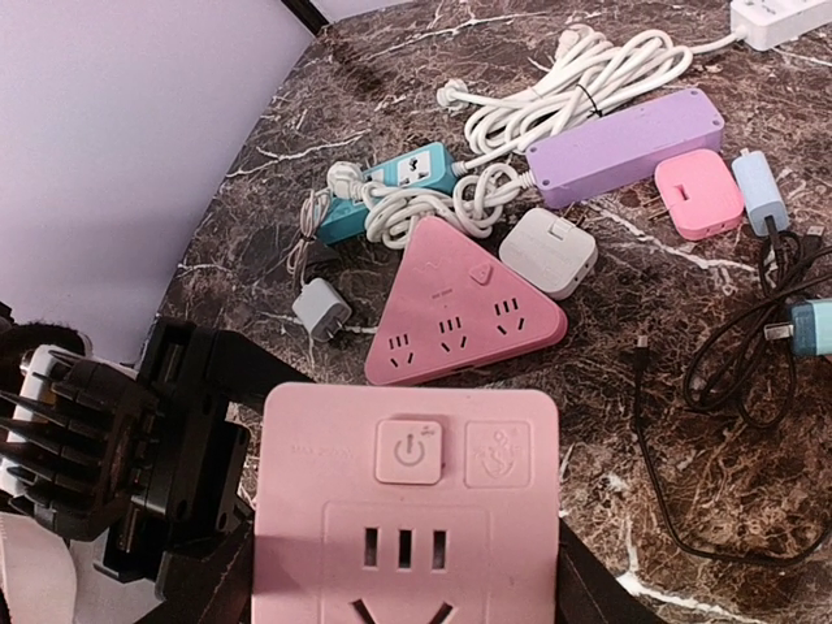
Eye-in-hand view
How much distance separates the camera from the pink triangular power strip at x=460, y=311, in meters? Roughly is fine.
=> I'd estimate 0.31 meters.
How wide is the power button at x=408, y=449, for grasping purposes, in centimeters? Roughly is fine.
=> My estimate is 1 centimeter.
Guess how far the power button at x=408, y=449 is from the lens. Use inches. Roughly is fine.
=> The power button at x=408, y=449 sits about 3 inches away.
